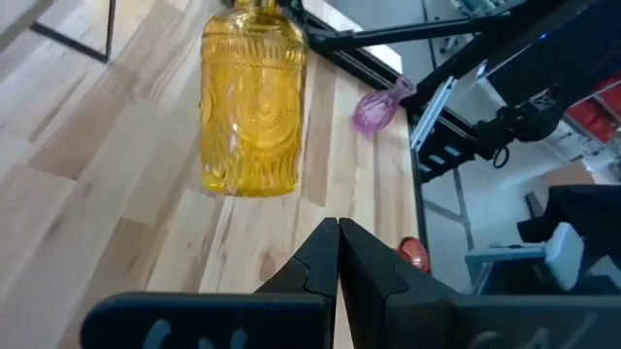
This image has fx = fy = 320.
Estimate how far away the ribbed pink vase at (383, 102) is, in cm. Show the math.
Actual size: about 11.3 cm
Edges: (357, 129), (407, 79)
Size in the image = sqrt((407 - 357)^2 + (129 - 79)^2) = 71 px
Distance = focal length * actual size / size in the image = 320 * 11.3 / 71 = 50.9 cm
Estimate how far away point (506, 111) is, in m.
0.719
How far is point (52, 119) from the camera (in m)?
0.291
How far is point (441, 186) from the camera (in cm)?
234.4
